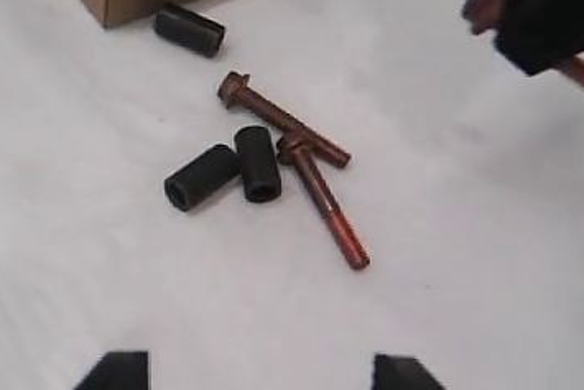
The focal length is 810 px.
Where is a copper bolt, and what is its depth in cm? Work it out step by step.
Position in the image: (293, 148)
Edges: (287, 133), (355, 269)
Apparent size = sqrt((355 - 287)^2 + (269 - 133)^2) = 152 px
Physical size ≈ 7.2 cm
Distance = focal length * physical size / apparent size = 810 * 7.2 / 152 = 38.4 cm
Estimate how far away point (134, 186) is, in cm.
37.2
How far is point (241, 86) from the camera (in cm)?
39.9
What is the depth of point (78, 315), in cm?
33.2
